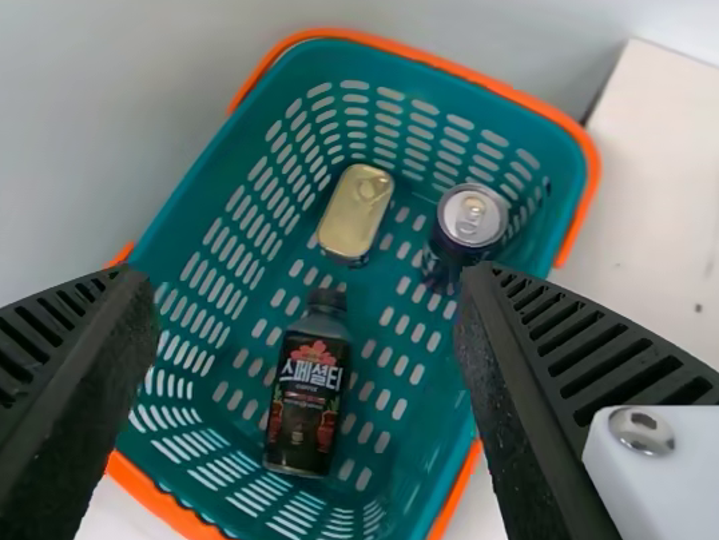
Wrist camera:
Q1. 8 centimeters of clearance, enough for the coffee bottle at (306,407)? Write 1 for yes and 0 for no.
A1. 1

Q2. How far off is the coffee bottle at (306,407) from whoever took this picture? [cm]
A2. 44.4 centimeters

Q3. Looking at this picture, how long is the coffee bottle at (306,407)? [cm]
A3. 16.1 centimeters

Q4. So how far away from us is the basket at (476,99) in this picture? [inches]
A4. 17.0 inches

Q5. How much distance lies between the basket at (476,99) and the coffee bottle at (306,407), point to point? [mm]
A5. 296 millimeters

